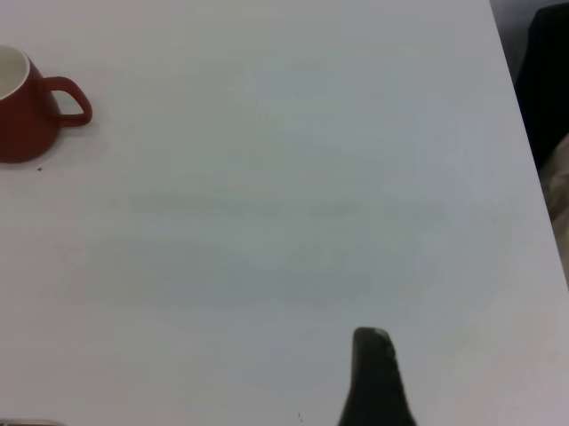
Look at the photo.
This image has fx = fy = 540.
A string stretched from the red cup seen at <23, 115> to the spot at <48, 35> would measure 19.4 cm.
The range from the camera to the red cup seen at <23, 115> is 49.0 cm.
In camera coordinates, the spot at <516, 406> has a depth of 44.8 cm.
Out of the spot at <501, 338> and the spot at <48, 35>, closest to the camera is the spot at <501, 338>.
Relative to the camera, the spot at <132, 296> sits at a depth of 48.5 cm.
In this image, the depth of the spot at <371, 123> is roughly 58.8 cm.
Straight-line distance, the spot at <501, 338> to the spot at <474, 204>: 13.6 cm.
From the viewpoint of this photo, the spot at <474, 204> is 54.2 cm away.
